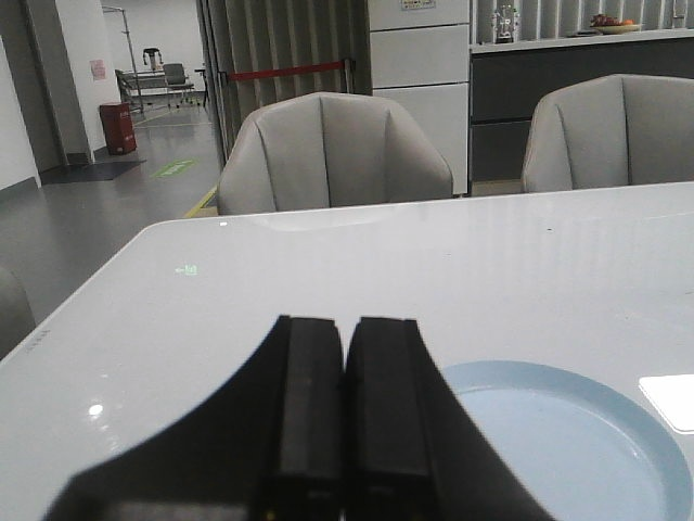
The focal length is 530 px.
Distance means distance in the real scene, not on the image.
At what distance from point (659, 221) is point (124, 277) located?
0.721m

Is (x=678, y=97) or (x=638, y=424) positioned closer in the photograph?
(x=638, y=424)

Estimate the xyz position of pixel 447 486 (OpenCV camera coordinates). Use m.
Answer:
(0.013, 0.032, 0.069)

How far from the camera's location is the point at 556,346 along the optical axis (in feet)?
1.537

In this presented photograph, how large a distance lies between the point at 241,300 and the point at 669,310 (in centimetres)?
43.8

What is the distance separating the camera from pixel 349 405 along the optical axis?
0.291 feet

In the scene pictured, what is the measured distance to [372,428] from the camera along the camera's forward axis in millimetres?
79

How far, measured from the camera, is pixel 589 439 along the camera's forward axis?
14.28 inches

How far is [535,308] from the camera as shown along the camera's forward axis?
53.4cm

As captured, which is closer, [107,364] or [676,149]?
[107,364]

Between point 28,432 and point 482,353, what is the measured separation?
373mm

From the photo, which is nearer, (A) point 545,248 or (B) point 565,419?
(B) point 565,419

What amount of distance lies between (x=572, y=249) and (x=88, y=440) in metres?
0.559

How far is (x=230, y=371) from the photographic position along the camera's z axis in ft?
1.550

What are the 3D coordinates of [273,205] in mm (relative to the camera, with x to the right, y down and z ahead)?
(-159, -66, 1137)

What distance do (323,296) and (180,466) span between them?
53.0 cm

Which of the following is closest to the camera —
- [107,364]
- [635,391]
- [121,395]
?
[635,391]

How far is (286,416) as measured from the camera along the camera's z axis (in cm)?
8.2

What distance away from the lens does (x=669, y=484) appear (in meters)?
0.316

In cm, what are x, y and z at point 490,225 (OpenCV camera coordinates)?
(20.6, -1.6, 76.7)

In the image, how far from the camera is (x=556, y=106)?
1.060 metres

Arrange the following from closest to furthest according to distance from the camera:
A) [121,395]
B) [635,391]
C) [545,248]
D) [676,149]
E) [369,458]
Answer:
[369,458]
[635,391]
[121,395]
[545,248]
[676,149]
